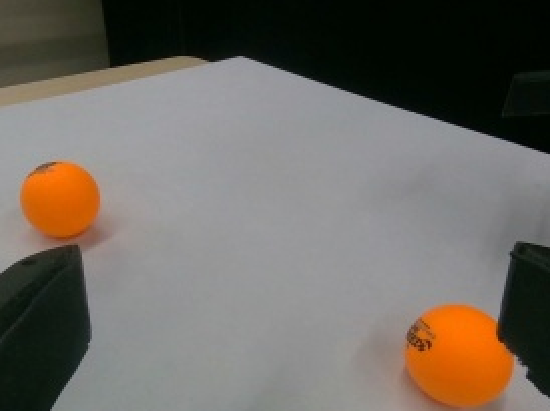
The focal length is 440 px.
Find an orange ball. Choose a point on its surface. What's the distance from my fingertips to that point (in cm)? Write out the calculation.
Where the fingertips would meet: pixel (286, 261), depth ≈ 11.4 cm
Orange ball: pixel (460, 361), depth ≈ 16.0 cm
Forward = object depth − fingertip depth = 16.0 − 11.4 = 4.6 cm
Right of the fingertips ≈ 6.8 cm
Down from the fingertips ≈ 4.0 cm
Total distance = √(forward² + right² + down²) = √(4.6² + 6.8² + 4.0²) = 9.1 cm
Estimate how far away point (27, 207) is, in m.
0.22
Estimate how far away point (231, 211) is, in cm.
28.1
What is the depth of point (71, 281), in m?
0.08
